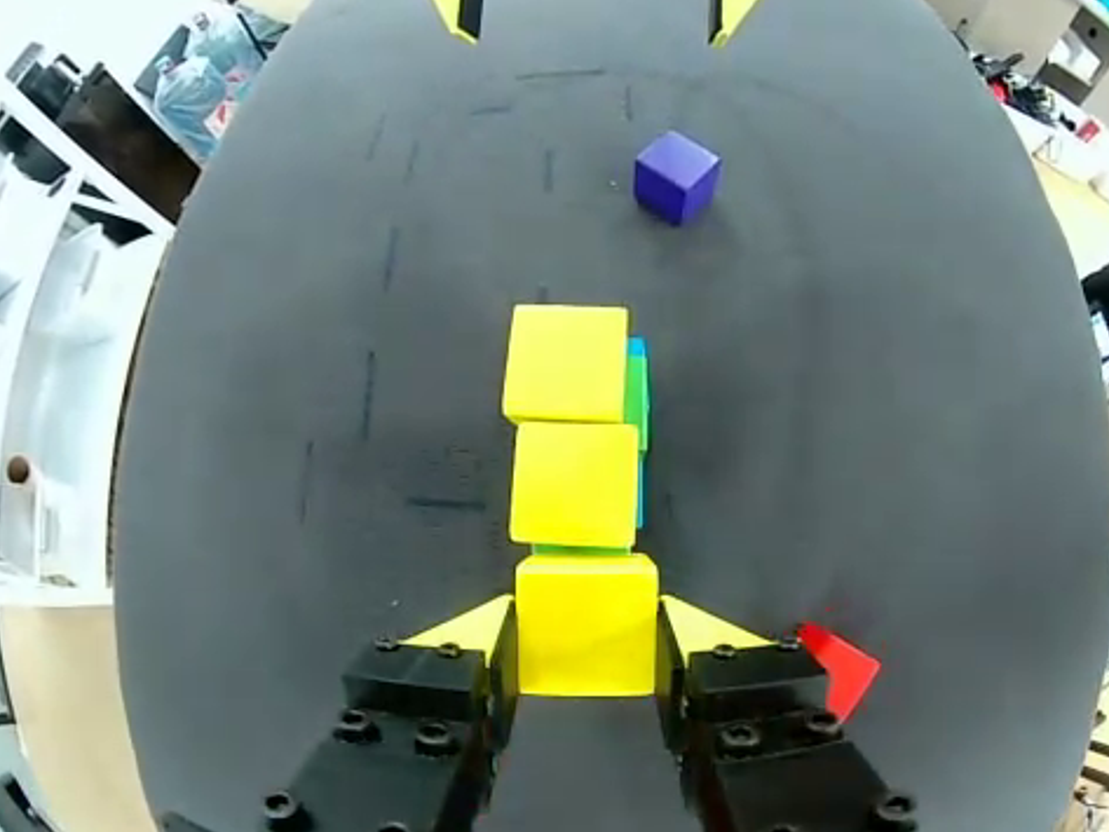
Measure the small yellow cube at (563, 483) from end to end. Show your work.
Real size: about 3.0 cm
Edges: (514, 481), (636, 487)
Apparent size = sqrt((636 - 514)^2 + (487 - 481)^2) = 122 px
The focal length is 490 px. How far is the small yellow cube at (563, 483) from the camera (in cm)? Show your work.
Distance from the camera = focal length * real size / apparent size = 490 * 3.0 / 122 = 12.0 cm
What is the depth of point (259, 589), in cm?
20.5
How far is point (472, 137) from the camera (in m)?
0.257
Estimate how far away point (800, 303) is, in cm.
22.0
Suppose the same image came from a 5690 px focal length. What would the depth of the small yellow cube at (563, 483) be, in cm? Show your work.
Distance from the camera = focal length * real size / apparent size = 5690 * 3.0 / 122 = 139.9 cm
